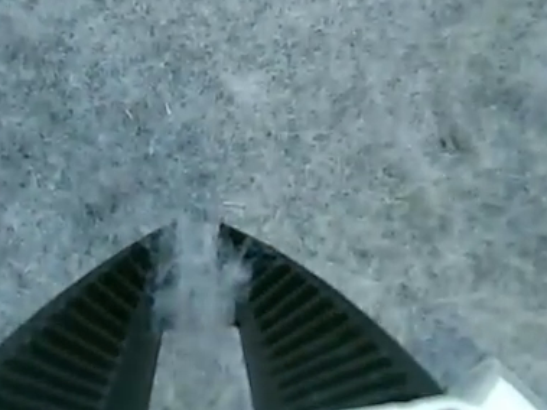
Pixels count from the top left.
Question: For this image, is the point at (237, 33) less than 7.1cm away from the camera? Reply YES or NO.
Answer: NO

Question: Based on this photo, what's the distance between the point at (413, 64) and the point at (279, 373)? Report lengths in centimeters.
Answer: 8.1cm

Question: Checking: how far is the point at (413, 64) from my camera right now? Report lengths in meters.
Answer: 0.147m

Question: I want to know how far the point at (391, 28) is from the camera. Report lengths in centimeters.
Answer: 14.7cm

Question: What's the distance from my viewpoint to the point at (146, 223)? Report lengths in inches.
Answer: 5.8in

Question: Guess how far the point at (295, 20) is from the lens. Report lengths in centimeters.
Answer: 14.8cm

